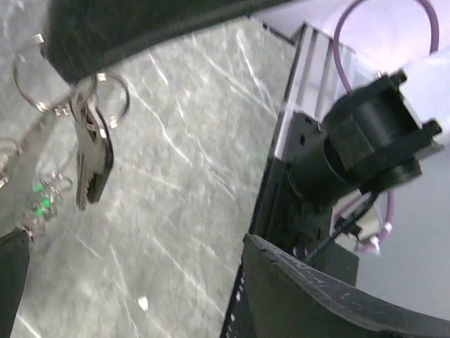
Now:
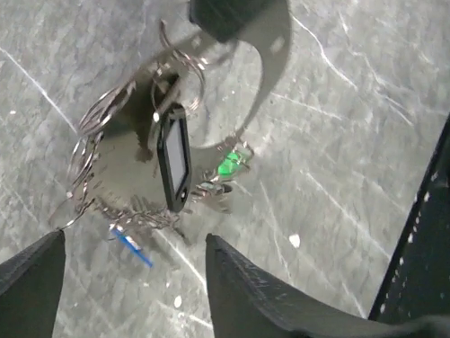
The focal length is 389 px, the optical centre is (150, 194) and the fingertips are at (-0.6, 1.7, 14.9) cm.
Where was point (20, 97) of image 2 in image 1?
out of view
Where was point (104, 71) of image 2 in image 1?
out of view
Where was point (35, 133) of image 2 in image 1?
out of view
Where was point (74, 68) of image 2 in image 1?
out of view
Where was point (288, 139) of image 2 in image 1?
[136, 205]
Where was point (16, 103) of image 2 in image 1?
out of view
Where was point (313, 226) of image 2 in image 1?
[160, 288]
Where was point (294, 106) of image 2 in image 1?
[141, 175]
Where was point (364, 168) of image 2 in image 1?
[200, 234]
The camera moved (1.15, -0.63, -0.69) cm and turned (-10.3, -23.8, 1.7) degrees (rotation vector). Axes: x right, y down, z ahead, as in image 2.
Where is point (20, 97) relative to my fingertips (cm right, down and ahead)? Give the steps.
In image 1: out of view, so can't triangulate
Depth by eye ≈ 36.4 cm
Right of the camera = (x - centre x) × depth / focal length = (20 - 150) × 36.4 / 389 = -12.2 cm
Down from the camera = (y - centre y) × depth / focal length = (97 - 194) × 36.4 / 389 = -9.1 cm
Offset = (right, down, depth) - fingertips = (-12.2, -9.1, 36.4) - (-0.6, 1.7, 14.9) = (-11.6, -10.8, 21.5) cm
Would the fingertips close on that exact spot? no
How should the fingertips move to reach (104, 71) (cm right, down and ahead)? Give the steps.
In image 1: out of view, so can't triangulate
Depth by eye ≈ 36.5 cm
Right of the camera = (x - centre x) × depth / focal length = (104 - 150) × 36.5 / 389 = -4.3 cm
Down from the camera = (y - centre y) × depth / focal length = (71 - 194) × 36.5 / 389 = -11.5 cm
Offset = (right, down, depth) - fingertips = (-4.3, -11.5, 36.5) - (-0.6, 1.7, 14.9) = (-3.7, -13.2, 21.6) cm
Would the fingertips close on that exact spot? no
